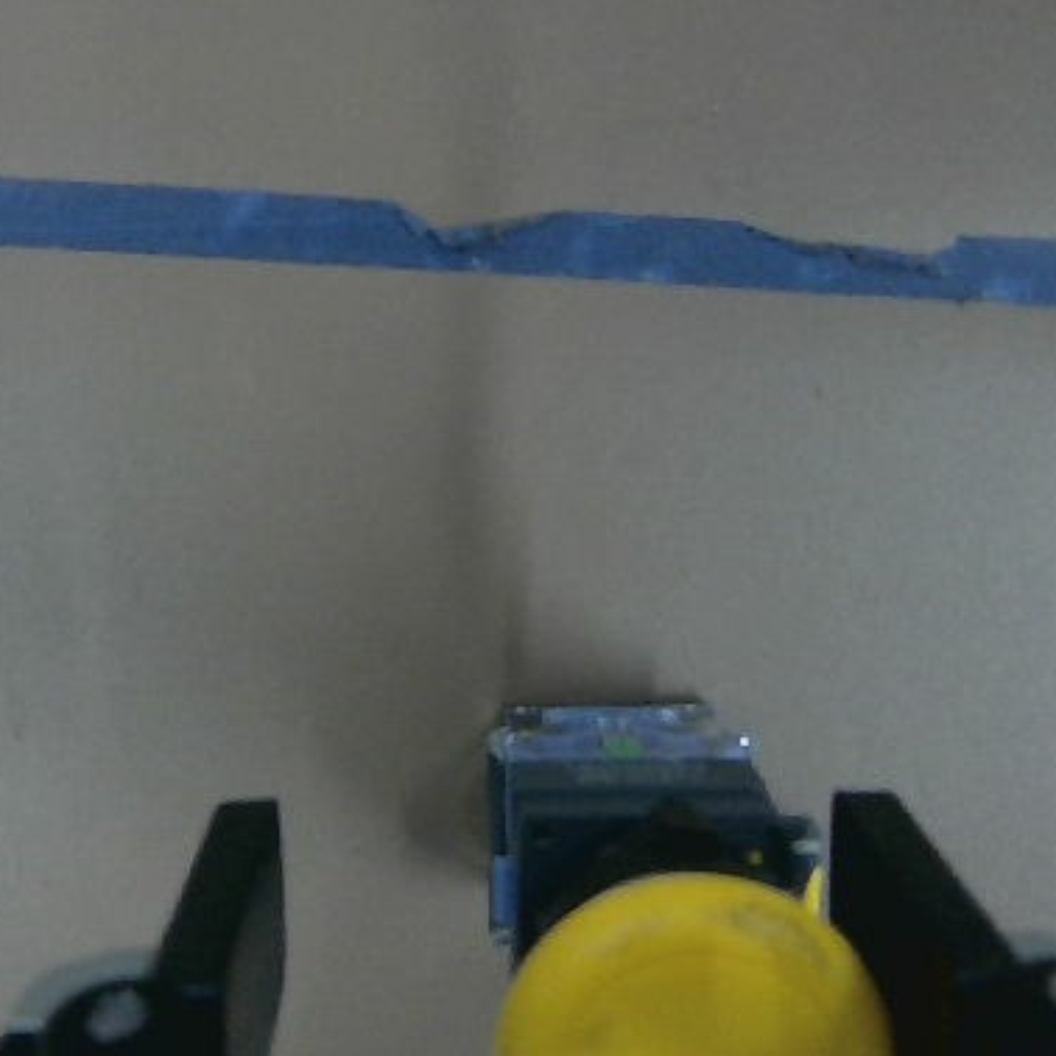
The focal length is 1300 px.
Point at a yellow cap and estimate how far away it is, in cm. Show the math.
Location: (677, 962)
Edge pixels: (523, 966), (861, 966)
Size in pixels = 861 - 523 = 338 px
Actual size ≈ 3.3 cm
Distance = focal length × actual size / size in pixels = 1300 × 3.3 / 338 = 12.7 cm
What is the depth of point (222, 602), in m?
0.194
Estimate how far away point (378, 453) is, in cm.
19.3
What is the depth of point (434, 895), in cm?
19.8
